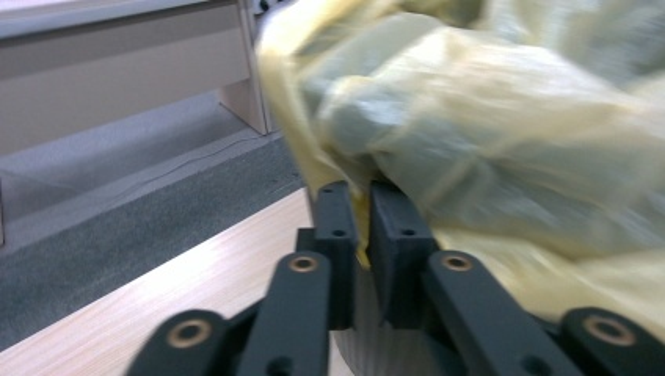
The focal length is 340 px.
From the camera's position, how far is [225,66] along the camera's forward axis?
151.6cm

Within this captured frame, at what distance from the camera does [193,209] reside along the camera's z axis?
1.40m

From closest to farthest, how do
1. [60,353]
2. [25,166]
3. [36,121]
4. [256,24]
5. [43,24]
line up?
[60,353], [43,24], [36,121], [256,24], [25,166]

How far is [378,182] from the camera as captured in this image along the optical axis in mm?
113

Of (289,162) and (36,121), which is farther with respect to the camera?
(289,162)

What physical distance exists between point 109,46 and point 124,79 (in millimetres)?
123

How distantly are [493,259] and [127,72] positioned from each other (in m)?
1.51

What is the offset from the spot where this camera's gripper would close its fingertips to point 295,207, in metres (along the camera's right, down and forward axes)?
(-0.059, 0.018, 0.349)

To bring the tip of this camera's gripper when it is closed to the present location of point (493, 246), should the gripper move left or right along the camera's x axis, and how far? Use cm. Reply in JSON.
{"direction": "right", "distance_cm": 4.5}

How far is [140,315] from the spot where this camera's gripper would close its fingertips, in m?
0.33

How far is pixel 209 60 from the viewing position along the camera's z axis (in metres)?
1.46

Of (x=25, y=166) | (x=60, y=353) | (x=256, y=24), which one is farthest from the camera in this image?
(x=25, y=166)

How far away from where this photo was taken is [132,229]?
1.32 metres

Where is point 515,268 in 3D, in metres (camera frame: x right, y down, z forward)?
(0.060, 0.026, 0.111)

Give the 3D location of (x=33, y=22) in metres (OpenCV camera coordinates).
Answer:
(-0.915, -0.509, 1.038)

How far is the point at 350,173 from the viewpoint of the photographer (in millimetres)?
118

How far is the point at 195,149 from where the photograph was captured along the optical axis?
174.4 cm

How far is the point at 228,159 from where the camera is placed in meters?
1.67

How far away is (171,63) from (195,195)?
54.6cm

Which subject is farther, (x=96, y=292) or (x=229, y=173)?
(x=229, y=173)

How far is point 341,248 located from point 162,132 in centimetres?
207.5

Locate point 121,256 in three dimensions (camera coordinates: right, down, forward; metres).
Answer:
(-0.757, 0.243, 1.216)

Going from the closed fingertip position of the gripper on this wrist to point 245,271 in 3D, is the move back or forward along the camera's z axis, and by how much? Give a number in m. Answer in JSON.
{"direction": "forward", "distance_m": 0.271}

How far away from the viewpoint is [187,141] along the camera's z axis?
180.9cm

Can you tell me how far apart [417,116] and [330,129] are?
0.088ft

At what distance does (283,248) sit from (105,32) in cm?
123.1

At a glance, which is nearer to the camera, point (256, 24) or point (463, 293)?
point (463, 293)
